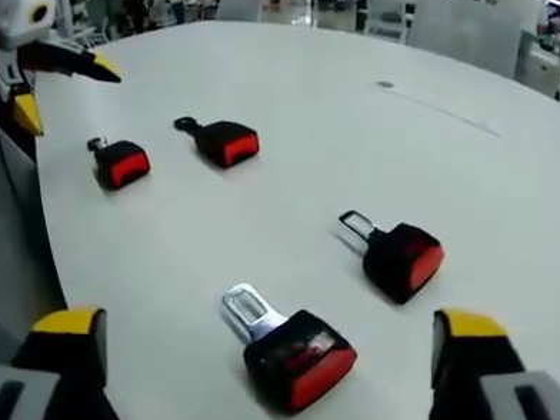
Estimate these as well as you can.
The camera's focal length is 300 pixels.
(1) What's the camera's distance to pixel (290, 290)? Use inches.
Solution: 8.1 inches.
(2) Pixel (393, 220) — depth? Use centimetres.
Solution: 26.0 centimetres.
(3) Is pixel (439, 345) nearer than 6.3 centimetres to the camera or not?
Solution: No.
